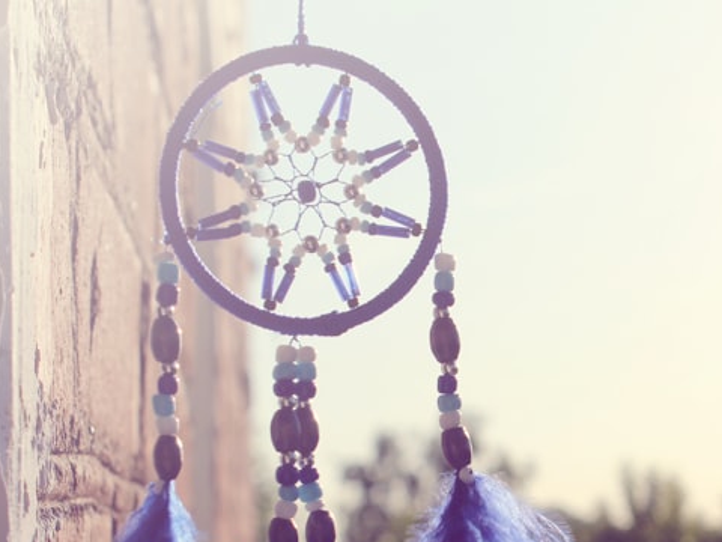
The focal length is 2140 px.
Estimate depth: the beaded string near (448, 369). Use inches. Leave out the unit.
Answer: 27.1
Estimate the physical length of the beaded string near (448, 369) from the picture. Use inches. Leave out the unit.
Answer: 2.9
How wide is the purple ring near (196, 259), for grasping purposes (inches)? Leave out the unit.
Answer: 3.5
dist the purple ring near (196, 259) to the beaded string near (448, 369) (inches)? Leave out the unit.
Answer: 3.5
